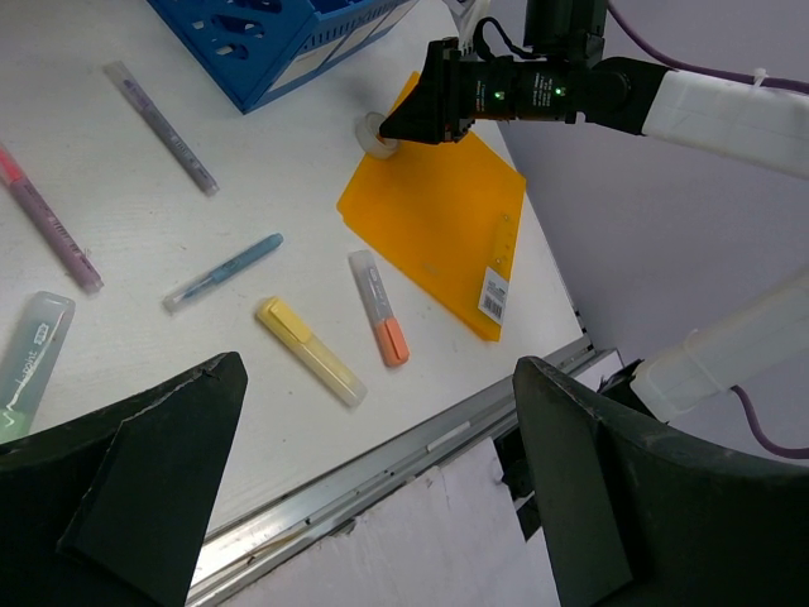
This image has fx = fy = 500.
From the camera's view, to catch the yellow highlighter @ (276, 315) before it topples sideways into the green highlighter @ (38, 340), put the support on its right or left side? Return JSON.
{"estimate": "left"}

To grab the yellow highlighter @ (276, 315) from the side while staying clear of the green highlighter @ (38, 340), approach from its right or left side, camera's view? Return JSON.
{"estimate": "right"}

